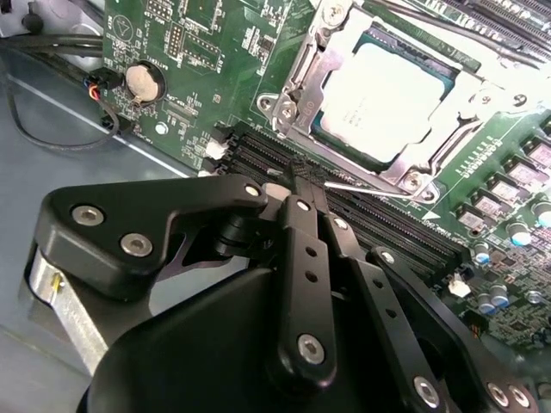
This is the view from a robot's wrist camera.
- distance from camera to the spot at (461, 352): 86 mm
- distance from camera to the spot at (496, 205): 156 mm
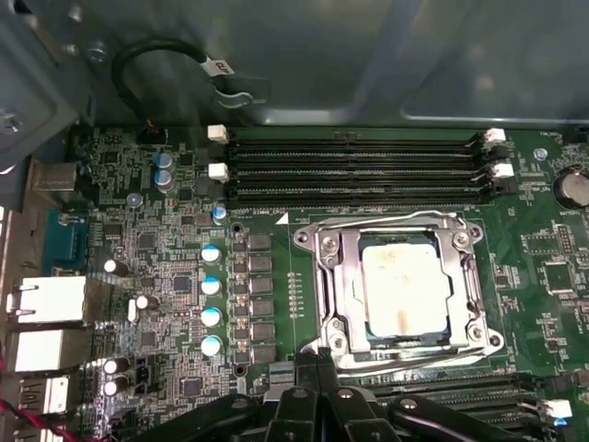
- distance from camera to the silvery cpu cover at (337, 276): 176 mm
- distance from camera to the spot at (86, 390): 153 mm
